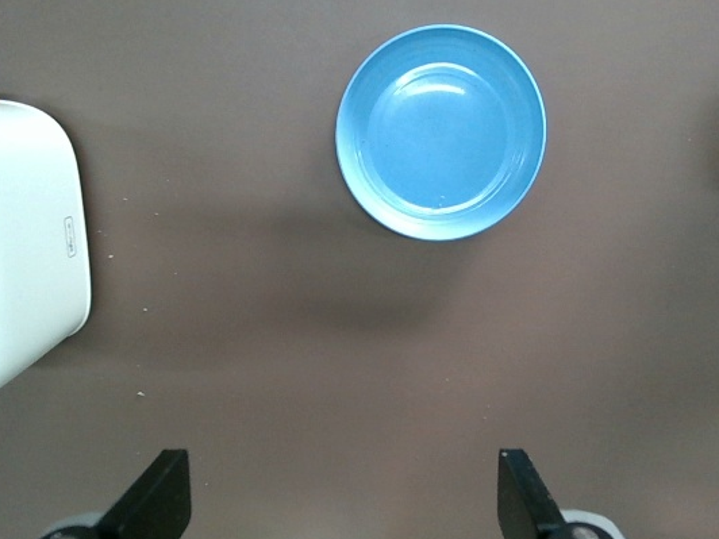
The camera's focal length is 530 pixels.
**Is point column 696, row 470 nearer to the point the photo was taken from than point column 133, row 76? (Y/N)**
N.

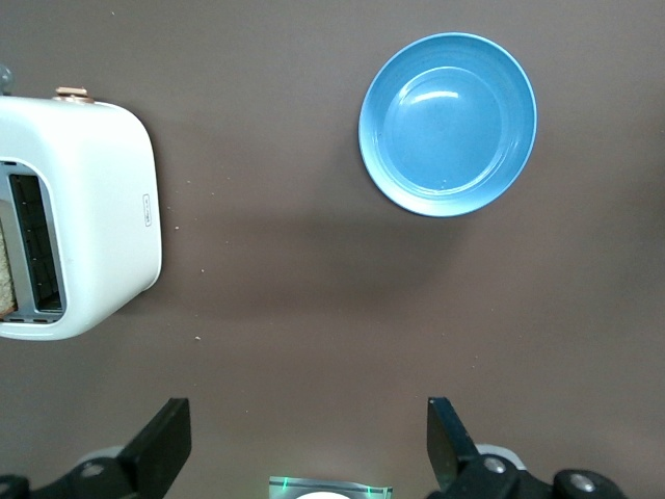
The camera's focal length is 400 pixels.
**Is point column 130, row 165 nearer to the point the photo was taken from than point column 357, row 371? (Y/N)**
Y.

